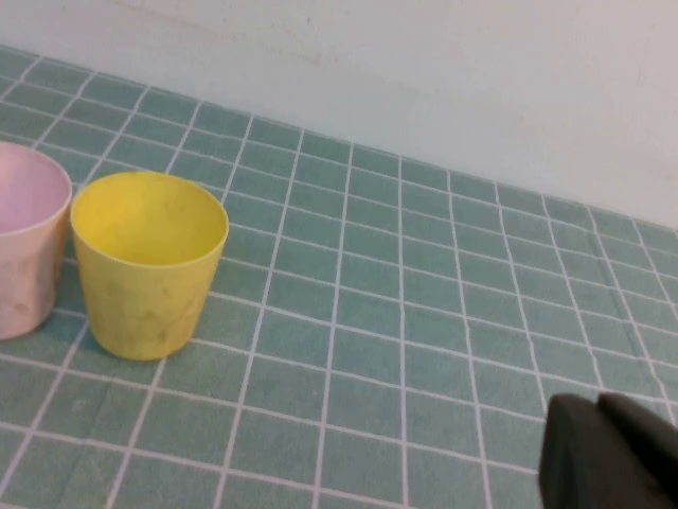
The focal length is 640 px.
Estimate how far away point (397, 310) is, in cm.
42.6
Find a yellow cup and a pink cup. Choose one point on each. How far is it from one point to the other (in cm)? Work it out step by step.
Yellow cup: pixel (149, 230), depth ≈ 36.0 cm
Pink cup: pixel (34, 182), depth ≈ 33.5 cm
Gap across the image ≈ 5.7 cm
Depth gap = 36.0 - 33.5 = 2.5 cm
Total distance = √(gap across the image² + depth gap²) = √(5.7² + 2.5²) = 6.2 cm
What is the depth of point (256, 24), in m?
0.516
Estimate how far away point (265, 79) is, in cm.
54.3
